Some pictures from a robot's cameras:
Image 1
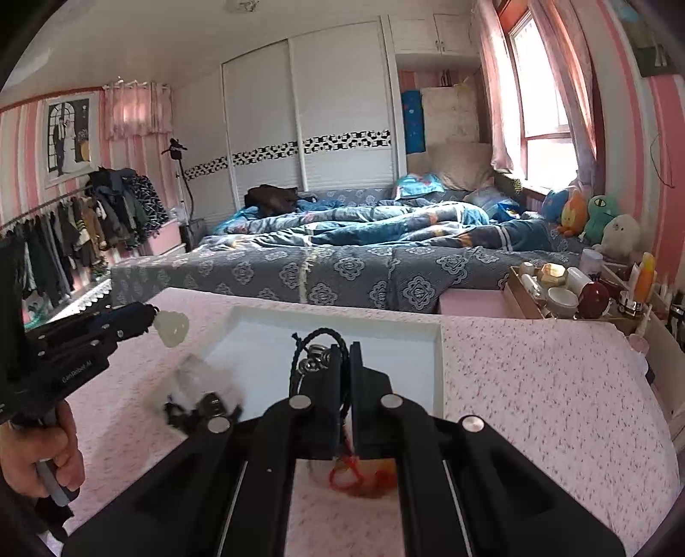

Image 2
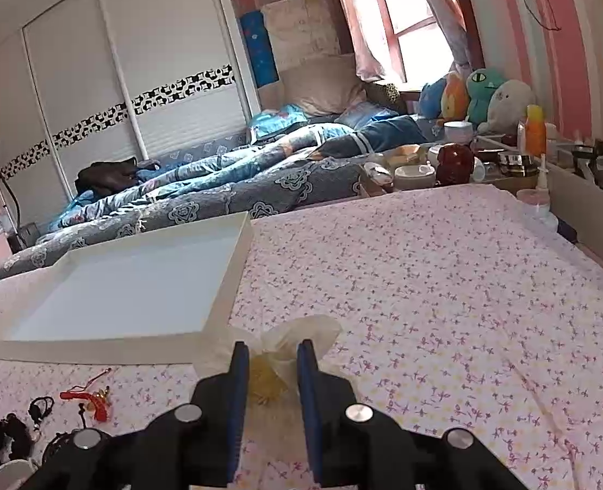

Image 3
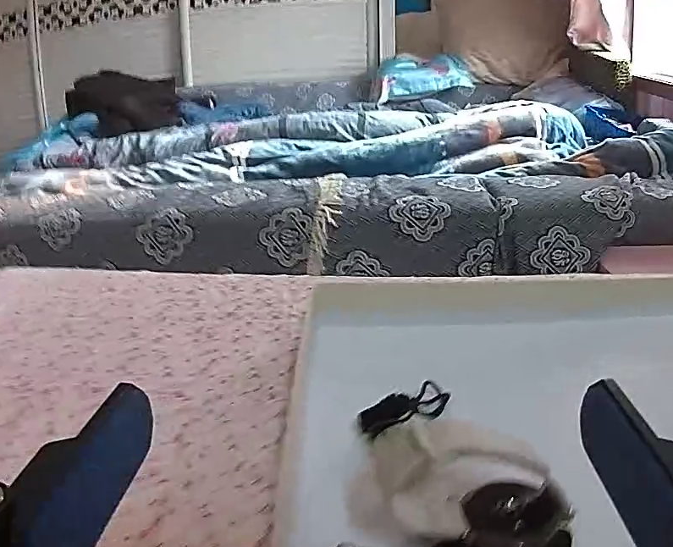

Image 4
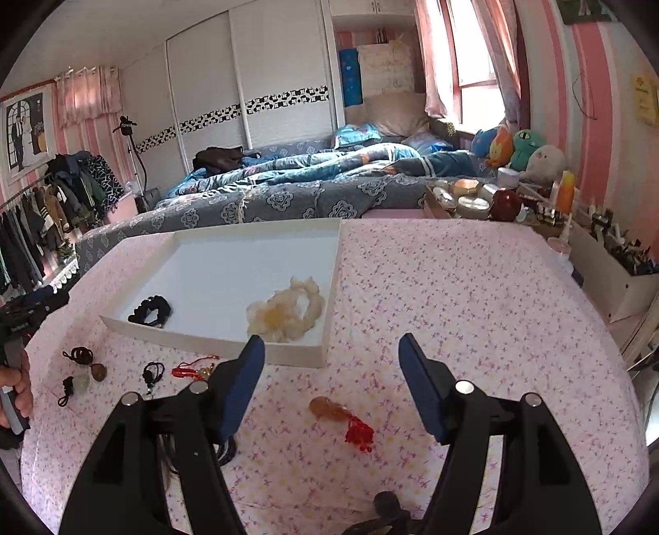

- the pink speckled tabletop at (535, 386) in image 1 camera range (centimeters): 24
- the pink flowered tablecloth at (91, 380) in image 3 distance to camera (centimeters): 30
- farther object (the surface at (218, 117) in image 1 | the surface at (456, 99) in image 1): surface at (218, 117) in image 1
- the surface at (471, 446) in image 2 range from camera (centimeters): 6
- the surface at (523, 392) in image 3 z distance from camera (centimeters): 29
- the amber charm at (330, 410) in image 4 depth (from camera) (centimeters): 18
